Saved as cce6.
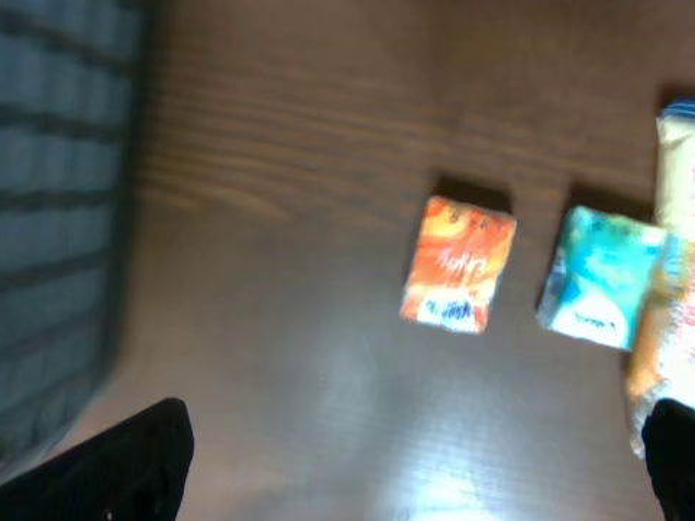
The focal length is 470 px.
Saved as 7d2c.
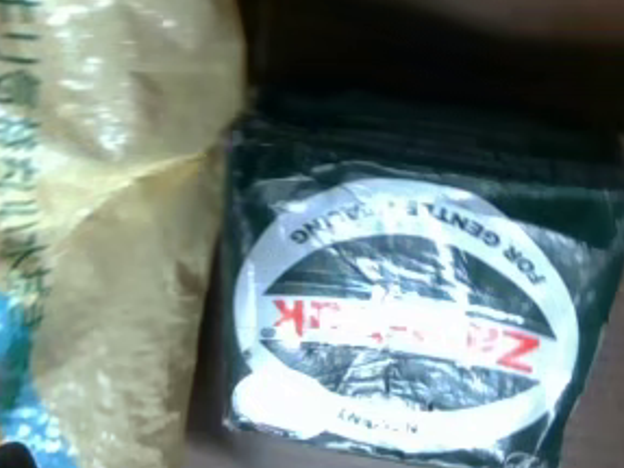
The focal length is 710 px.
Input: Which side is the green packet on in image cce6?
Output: right
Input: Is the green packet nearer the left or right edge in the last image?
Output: right
